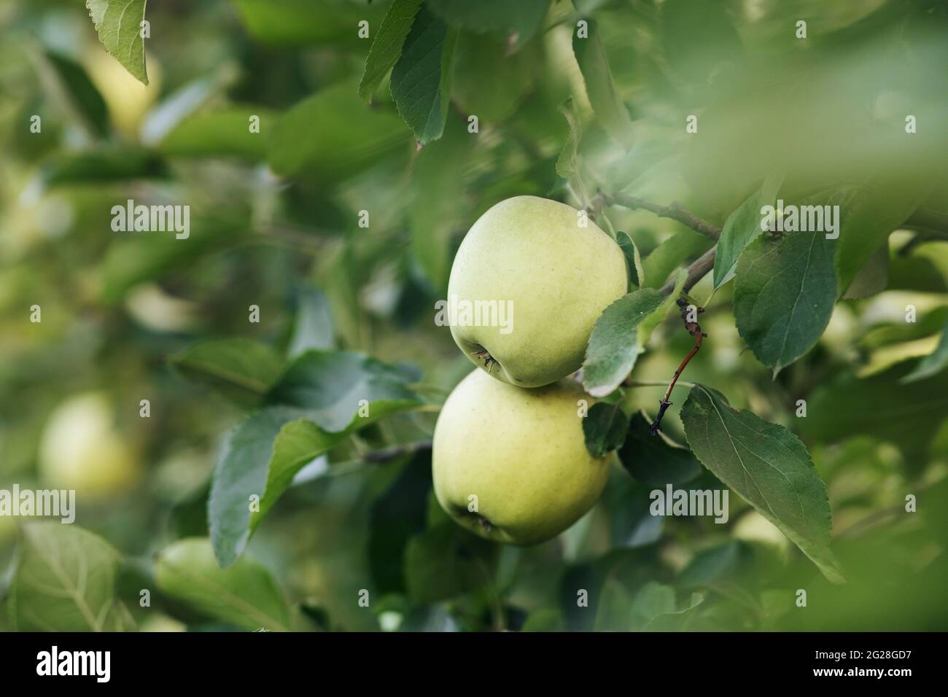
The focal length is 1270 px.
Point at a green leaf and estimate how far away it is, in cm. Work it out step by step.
Location: (297, 435)
Edge pixels: (209, 520), (375, 359)
Apparent span = sqrt((375 - 209)^2 + (520 - 359)^2) = 231 px
Physical span: about 9.4 cm
Distance = focal length * physical span / apparent span = 1270 * 9.4 / 231 = 51.7 cm
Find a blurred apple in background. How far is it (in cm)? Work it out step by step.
Location: (86, 448)
Edge pixels: (60, 403), (112, 493)
Apparent span = sqrt((112 - 60)^2 + (493 - 403)^2) = 104 px
Physical span: about 8.3 cm
Distance = focal length * physical span / apparent span = 1270 * 8.3 / 104 = 101.4 cm
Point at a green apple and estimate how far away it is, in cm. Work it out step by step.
Location: (531, 289)
Edge pixels: (493, 375), (571, 208)
Apparent span = sqrt((571 - 493)^2 + (375 - 208)^2) = 184 px
Physical span: about 6.3 cm
Distance = focal length * physical span / apparent span = 1270 * 6.3 / 184 = 43.5 cm
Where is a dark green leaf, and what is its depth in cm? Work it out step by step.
Location: (764, 470)
Edge pixels: (693, 388), (841, 579)
Apparent span = sqrt((841 - 693)^2 + (579 - 388)^2) = 242 px
Physical span: about 8.2 cm
Distance = focal length * physical span / apparent span = 1270 * 8.2 / 242 = 43.0 cm
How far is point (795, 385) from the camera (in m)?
0.69
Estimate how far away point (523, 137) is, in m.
0.65
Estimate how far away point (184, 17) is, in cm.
116.0
